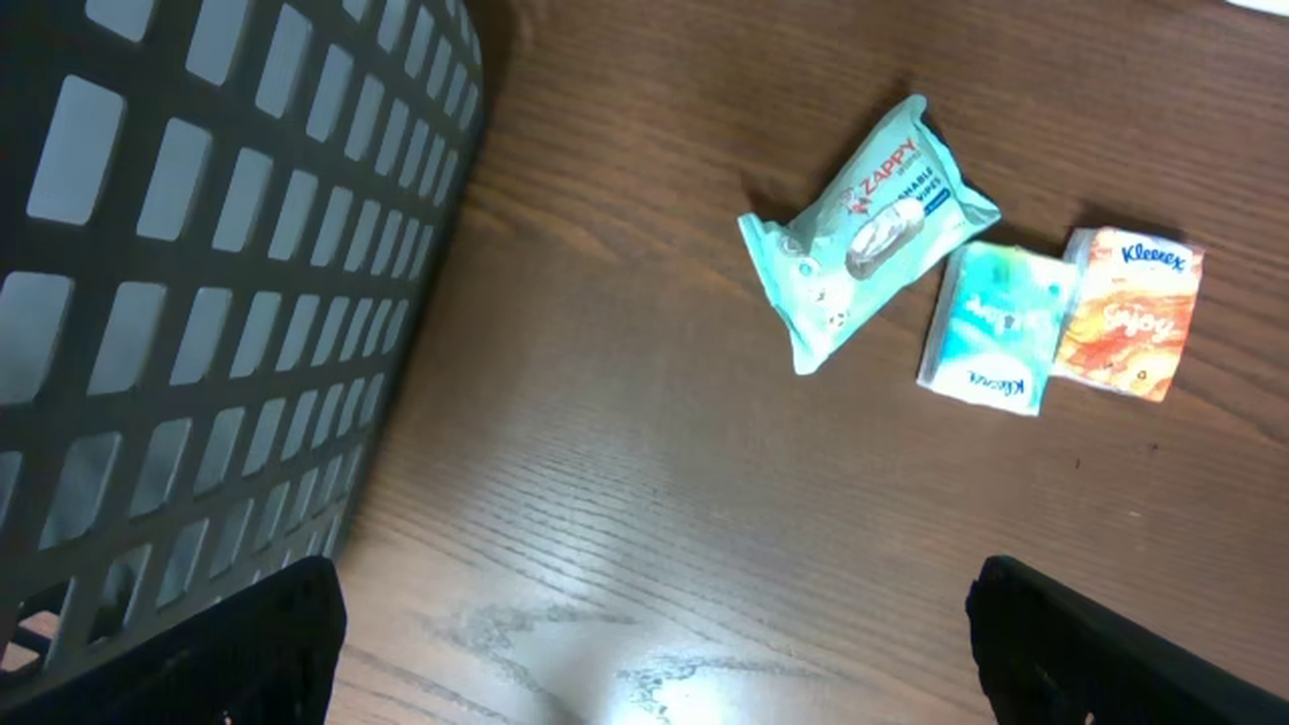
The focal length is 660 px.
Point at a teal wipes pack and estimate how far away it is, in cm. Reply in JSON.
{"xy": [897, 212], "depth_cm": 29.6}
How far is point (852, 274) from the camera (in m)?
0.298
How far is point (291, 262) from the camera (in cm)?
19.4
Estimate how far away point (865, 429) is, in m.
0.338
